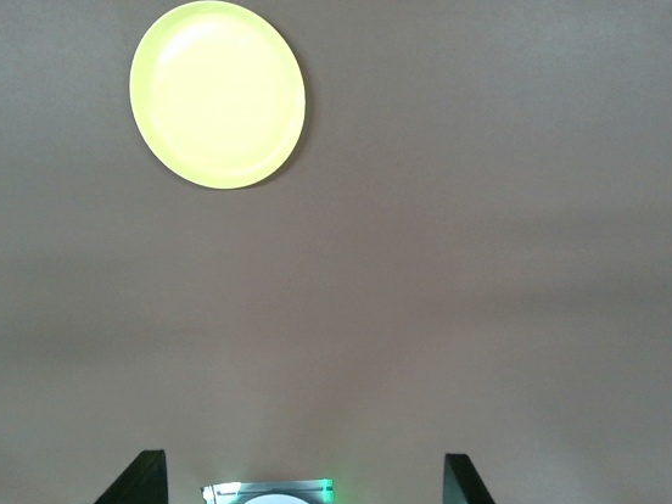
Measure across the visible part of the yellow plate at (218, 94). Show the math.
Actual size ≈ 18.6 cm
Opposite edges: (130, 94), (304, 94)
Apparent size = 304 - 130 = 174 px
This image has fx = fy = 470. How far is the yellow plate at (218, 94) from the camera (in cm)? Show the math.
Distance = focal length × actual size / apparent size = 470 × 18.6 / 174 = 50.2 cm
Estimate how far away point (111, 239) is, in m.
0.571
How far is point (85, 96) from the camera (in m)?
0.512
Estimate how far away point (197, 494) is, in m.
0.717
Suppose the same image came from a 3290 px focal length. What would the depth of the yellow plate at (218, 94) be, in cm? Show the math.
Distance = focal length × actual size / apparent size = 3290 × 18.6 / 174 = 351.7 cm
